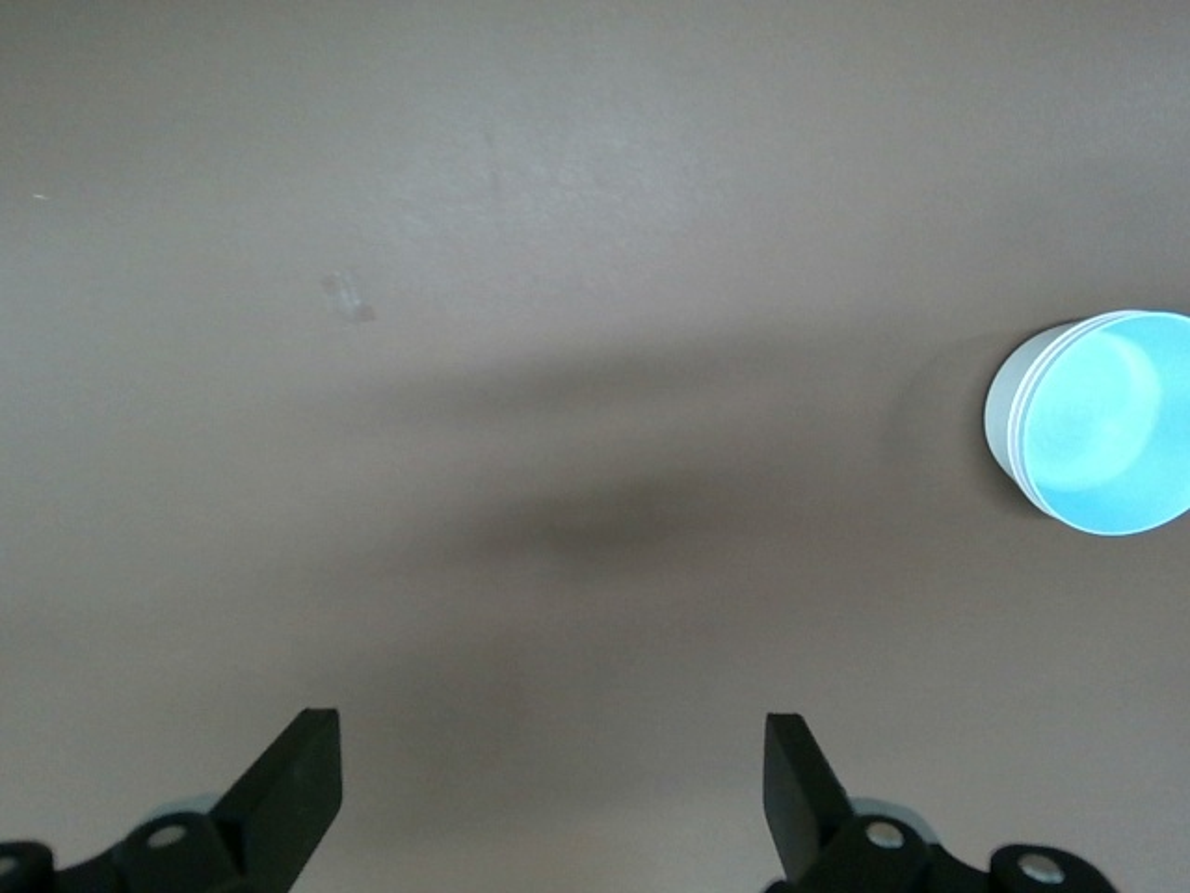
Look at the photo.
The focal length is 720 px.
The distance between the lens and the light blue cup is 42.6 cm.
